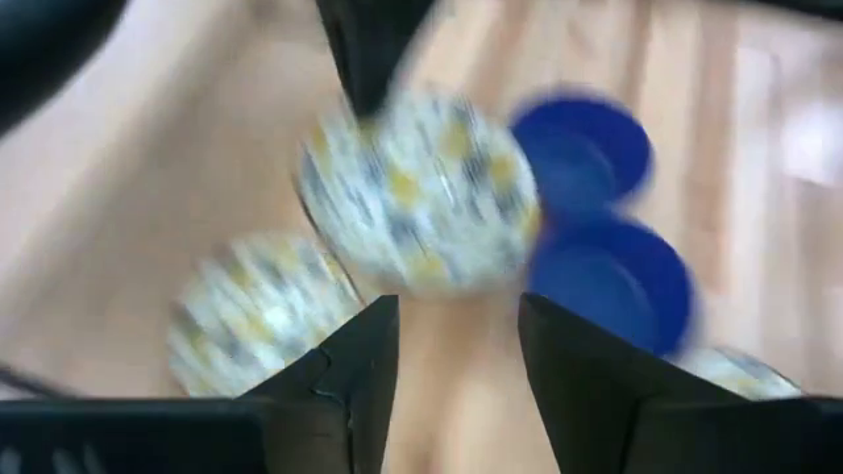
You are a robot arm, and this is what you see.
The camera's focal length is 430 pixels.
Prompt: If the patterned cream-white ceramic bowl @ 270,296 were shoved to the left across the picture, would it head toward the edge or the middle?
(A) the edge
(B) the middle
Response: A

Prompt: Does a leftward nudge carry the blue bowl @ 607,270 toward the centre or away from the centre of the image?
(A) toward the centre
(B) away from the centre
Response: A

